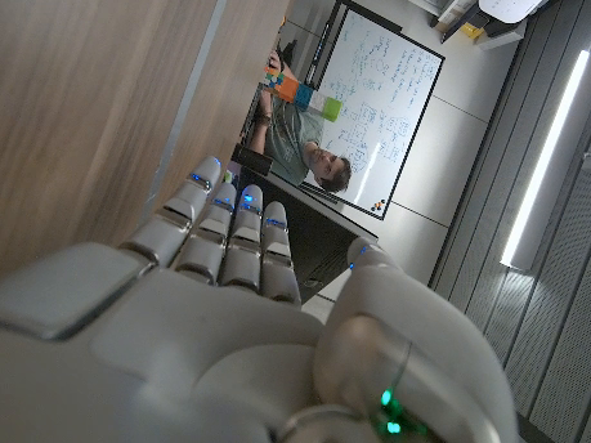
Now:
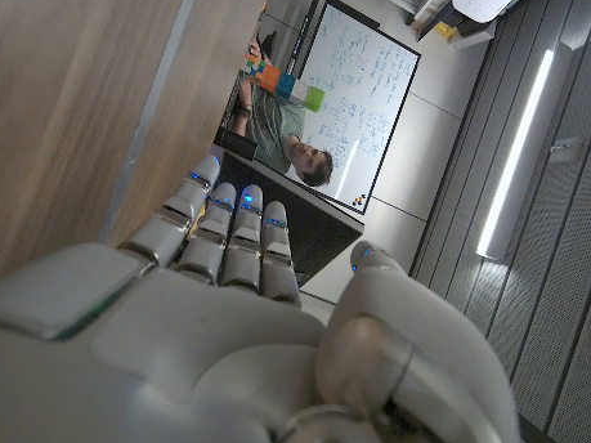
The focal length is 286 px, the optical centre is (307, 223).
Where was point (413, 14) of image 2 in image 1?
[438, 16]
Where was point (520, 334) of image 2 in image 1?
[547, 349]
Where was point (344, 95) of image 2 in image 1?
[364, 100]
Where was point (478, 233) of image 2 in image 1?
[503, 242]
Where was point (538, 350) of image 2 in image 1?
[566, 368]
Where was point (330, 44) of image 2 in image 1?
[351, 49]
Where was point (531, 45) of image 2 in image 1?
[564, 45]
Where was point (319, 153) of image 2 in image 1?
[338, 160]
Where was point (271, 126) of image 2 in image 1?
[290, 133]
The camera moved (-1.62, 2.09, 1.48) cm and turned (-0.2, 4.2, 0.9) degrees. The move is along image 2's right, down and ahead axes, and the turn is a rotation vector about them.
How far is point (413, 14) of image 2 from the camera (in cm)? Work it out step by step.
Match in image 1: (438, 16)
Lens distortion: small, but non-square pixels can throw off triangulation
Depth by eye ≈ 221.8 cm
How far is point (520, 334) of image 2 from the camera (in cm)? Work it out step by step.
Match in image 1: (547, 349)
Lens distortion: small, but non-square pixels can throw off triangulation
Depth by eye ≈ 136.2 cm
